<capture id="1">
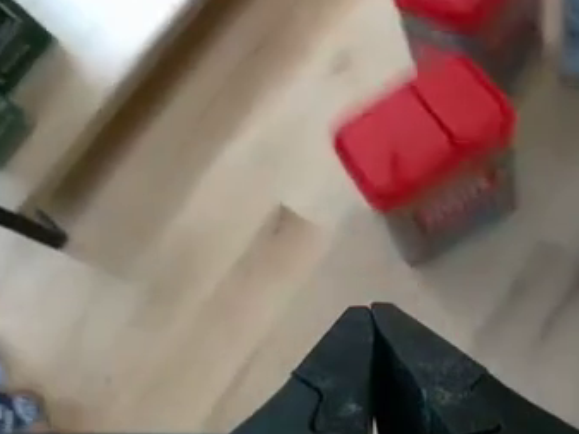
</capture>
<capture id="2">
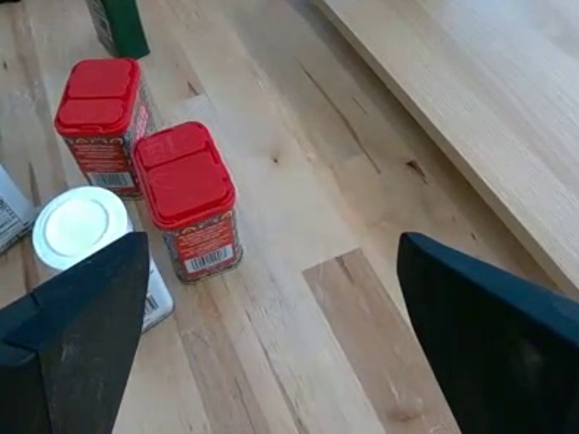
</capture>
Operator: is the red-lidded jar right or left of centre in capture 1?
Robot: right
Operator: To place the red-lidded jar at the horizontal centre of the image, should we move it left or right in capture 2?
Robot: right
